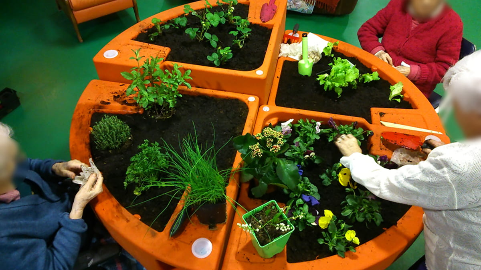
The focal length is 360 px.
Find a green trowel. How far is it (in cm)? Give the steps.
Location: (305, 59)
Endpoints: (304, 33), (306, 75)
Size in pixels = √((306 − 304)² + (75 − 33)²) = 42 px
Real size ≈ 20.4 cm
Distance from the camera = focal length × real size ÷ size in pixels = 360 × 20.4 ÷ 42 = 174.9 cm
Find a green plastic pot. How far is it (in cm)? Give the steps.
Location: (276, 242)
Endpoints: (261, 205), (274, 255)
Size in pixels = √((274 − 261)² + (255 − 205)²) = 52 px
Real size ≈ 15.2 cm
Distance from the camera = focal length × real size ÷ size in pixels = 360 × 15.2 ÷ 52 = 105.2 cm
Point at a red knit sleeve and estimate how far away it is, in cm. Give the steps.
Location: (444, 54)
Endpoints: (427, 83), (461, 21)
Size in pixels = √((461 − 427)² + (83 − 21)²) = 71 px
Real size ≈ 31.8 cm
Distance from the camera = focal length × real size ÷ size in pixels = 360 × 31.8 ÷ 71 = 161.2 cm
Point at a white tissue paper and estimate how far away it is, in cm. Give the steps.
Location: (312, 48)
Endpoints: (279, 53), (327, 45)
Size in pixels = √((327 − 279)² + (53 − 45)²) = 49 px
Real size ≈ 24.6 cm
Distance from the camera = focal length × real size ÷ size in pixels = 360 × 24.6 ÷ 49 = 180.7 cm
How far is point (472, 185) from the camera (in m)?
0.885
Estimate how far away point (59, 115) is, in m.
2.060
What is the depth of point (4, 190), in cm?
102.7
